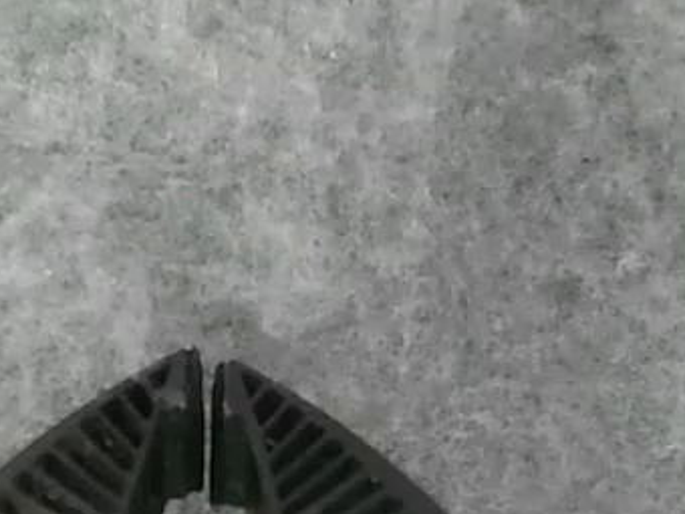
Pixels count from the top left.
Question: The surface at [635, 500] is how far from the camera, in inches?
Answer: 6.0

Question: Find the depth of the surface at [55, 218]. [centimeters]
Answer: 13.1

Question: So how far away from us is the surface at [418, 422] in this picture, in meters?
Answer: 0.144

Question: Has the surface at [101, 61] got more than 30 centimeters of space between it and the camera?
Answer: Nope

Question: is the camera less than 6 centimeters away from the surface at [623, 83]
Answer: Nope

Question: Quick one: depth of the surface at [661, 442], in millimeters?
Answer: 153

